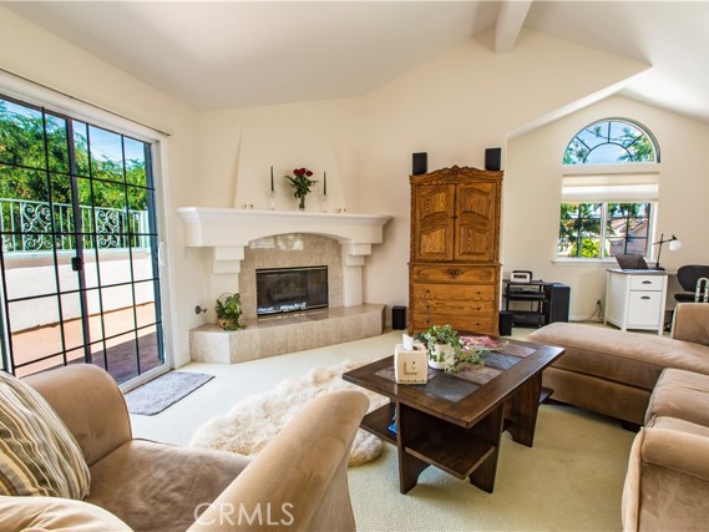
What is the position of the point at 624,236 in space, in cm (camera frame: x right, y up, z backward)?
(362, 40, -450)

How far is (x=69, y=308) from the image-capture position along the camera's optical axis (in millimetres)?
2277

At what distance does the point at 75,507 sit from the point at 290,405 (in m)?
1.79

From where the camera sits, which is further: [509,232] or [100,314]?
[509,232]

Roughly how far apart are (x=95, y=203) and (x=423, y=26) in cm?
332

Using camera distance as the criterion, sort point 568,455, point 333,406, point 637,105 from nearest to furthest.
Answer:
point 333,406
point 568,455
point 637,105

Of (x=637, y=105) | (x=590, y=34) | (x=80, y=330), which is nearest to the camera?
(x=80, y=330)

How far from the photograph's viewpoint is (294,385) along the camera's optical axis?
2.59 m

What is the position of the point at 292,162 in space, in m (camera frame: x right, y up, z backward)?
(-0.72, 1.19, -3.87)

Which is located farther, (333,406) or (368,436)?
(368,436)

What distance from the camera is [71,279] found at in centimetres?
228

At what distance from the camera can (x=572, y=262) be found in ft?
14.8

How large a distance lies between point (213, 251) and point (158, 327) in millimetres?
859

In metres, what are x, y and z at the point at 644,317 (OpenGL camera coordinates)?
(3.34, -0.59, -3.86)

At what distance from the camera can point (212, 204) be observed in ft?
11.4

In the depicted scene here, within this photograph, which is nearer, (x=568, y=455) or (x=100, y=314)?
(x=568, y=455)

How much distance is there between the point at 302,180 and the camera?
12.5 feet

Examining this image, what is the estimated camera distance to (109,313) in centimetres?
256

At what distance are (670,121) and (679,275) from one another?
1.92 meters

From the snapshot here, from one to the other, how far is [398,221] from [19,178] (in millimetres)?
3472

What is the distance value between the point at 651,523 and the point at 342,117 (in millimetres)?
4298

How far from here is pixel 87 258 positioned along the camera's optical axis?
94.0 inches

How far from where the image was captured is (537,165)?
4464 millimetres
